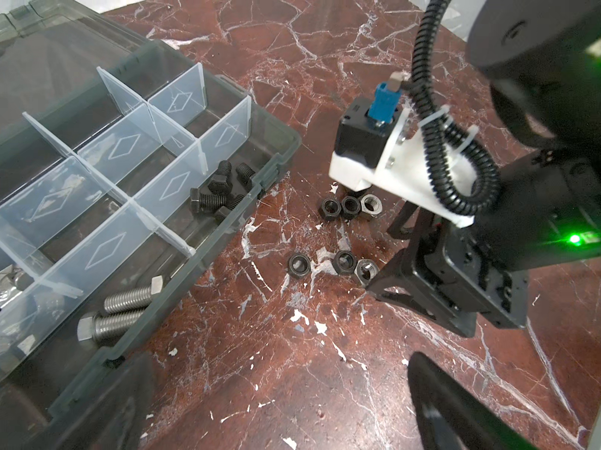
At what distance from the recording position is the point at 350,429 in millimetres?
207

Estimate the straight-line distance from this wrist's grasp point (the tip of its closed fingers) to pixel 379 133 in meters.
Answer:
0.126

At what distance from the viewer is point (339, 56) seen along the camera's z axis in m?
0.391

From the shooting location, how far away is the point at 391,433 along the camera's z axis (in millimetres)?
212

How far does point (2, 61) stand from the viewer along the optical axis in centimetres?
27.2

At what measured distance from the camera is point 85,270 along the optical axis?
0.180 metres

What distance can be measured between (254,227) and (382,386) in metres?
0.177

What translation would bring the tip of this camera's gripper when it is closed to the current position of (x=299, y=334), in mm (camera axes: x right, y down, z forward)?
(6, 41, 133)

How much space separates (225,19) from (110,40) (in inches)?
6.45

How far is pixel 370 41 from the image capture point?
0.420 meters

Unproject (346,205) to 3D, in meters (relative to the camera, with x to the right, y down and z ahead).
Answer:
(0.049, -0.020, 0.283)

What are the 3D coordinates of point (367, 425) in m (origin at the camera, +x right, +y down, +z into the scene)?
(0.053, 0.153, 0.211)

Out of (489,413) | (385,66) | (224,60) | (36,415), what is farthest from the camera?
(385,66)

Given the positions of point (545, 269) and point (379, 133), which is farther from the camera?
point (545, 269)

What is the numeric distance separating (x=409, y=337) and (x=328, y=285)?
3.42 inches

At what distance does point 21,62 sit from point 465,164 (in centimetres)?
46.6

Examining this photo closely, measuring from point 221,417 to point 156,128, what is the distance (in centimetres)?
25.3

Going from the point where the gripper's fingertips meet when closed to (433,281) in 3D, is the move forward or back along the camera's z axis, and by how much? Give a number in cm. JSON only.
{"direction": "forward", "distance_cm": 6.7}

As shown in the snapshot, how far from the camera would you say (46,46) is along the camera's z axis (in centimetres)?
29.1

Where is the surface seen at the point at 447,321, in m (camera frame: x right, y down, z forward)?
(0.095, 0.059, 0.173)

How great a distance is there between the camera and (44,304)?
16.4cm

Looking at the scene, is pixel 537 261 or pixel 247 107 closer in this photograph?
pixel 537 261

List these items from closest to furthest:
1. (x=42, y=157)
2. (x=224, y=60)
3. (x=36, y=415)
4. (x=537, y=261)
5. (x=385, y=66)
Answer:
(x=537, y=261) < (x=36, y=415) < (x=42, y=157) < (x=224, y=60) < (x=385, y=66)

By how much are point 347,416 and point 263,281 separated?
0.124 metres

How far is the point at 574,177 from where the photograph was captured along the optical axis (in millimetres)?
121

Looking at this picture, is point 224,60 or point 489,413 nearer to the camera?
point 489,413

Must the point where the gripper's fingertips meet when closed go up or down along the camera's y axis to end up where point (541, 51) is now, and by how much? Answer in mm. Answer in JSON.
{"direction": "up", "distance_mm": 96}
